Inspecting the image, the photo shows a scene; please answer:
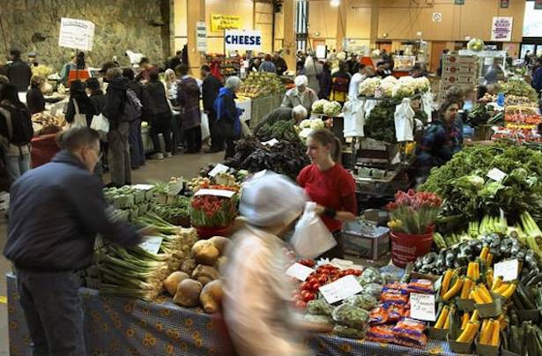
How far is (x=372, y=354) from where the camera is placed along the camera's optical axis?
3182 millimetres

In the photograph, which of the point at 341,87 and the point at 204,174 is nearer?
the point at 204,174

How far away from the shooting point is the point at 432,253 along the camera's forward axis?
4043mm

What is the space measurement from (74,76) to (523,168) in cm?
789

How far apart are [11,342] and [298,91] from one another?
22.4 feet

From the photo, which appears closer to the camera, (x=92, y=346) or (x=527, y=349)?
(x=527, y=349)

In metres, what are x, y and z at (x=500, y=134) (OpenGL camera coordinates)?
(2.99, 0.57, -7.76)

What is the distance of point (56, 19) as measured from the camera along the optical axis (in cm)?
1470

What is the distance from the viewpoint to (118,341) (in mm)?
3801

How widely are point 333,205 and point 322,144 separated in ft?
1.55

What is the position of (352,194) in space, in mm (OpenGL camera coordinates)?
(602, -120, -4363)

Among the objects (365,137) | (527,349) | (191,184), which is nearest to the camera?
(527,349)

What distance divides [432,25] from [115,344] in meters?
25.9

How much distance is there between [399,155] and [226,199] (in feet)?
11.7

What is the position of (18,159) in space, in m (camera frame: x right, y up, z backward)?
(-3.13, 0.24, -7.39)

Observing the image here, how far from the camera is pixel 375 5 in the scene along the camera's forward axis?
27.8 m

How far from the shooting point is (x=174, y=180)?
17.4ft

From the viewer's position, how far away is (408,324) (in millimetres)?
3213

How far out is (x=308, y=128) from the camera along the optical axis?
331 inches

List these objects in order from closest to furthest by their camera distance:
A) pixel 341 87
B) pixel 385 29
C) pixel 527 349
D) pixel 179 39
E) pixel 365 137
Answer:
1. pixel 527 349
2. pixel 365 137
3. pixel 341 87
4. pixel 179 39
5. pixel 385 29

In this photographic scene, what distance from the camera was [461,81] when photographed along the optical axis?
11.5 metres

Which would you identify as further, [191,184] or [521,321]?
[191,184]

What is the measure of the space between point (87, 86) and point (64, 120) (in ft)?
2.14
